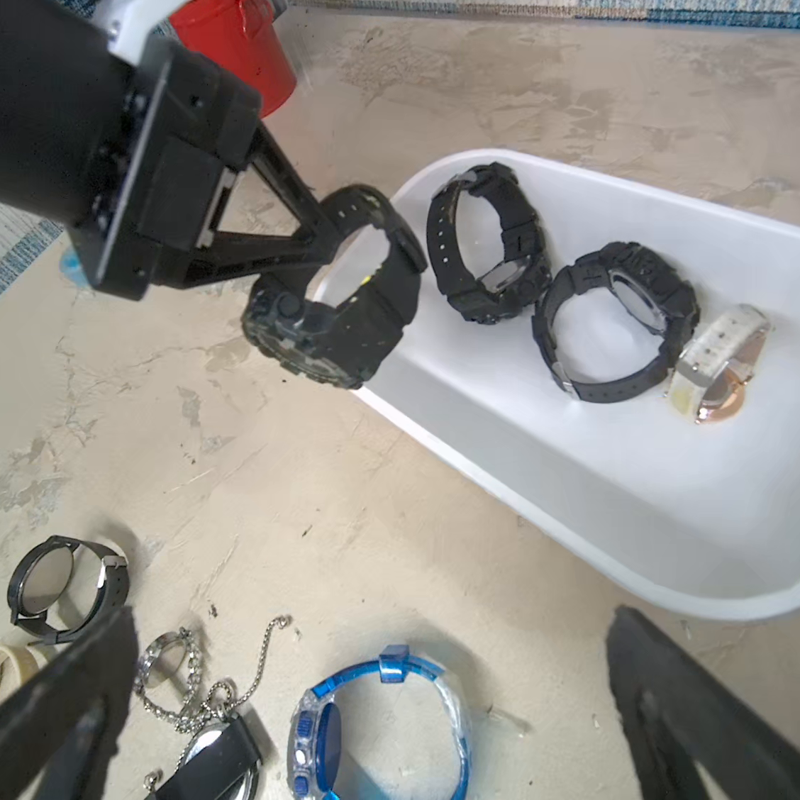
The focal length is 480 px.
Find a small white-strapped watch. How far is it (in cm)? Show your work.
Pixel: (715, 369)
Edges: (694, 420), (741, 304)
Span in the image = sqrt((741 - 694)^2 + (420 - 304)^2) = 125 px
Actual span: about 5.6 cm
Depth = focal length * actual span / span in the image = 480 * 5.6 / 125 = 21.5 cm
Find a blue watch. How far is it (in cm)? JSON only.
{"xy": [313, 748], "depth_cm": 19.9}
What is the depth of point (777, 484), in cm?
22.0
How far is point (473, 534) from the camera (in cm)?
25.3
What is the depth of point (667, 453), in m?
0.242
